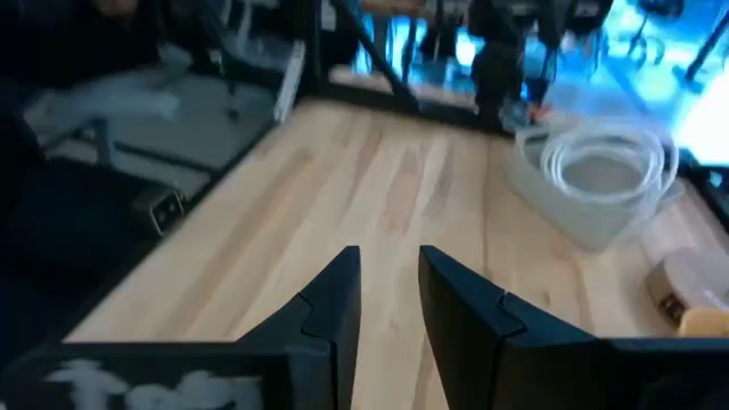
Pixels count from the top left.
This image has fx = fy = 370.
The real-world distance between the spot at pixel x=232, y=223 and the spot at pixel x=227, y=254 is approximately 52 millimetres.
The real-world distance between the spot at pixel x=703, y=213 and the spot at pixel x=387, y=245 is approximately 511 millimetres.
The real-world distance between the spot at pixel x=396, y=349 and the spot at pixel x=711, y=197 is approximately 599 millimetres.
